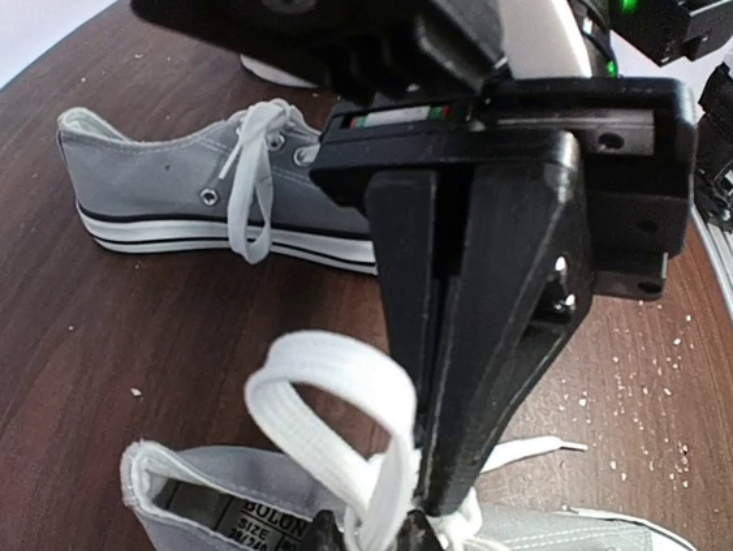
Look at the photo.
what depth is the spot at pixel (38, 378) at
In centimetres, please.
approximately 17.1 cm

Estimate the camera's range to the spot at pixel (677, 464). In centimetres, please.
approximately 20.2 cm

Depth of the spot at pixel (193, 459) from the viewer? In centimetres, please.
approximately 11.5 cm

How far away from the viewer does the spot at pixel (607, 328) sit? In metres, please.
approximately 0.252 m

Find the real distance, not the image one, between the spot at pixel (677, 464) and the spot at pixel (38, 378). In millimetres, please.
approximately 357 mm

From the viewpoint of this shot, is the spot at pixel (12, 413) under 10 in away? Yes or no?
yes

